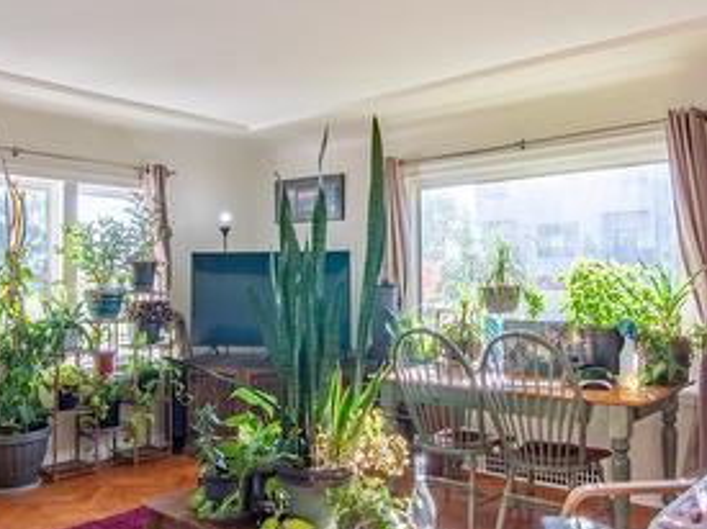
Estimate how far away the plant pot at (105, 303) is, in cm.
428.5
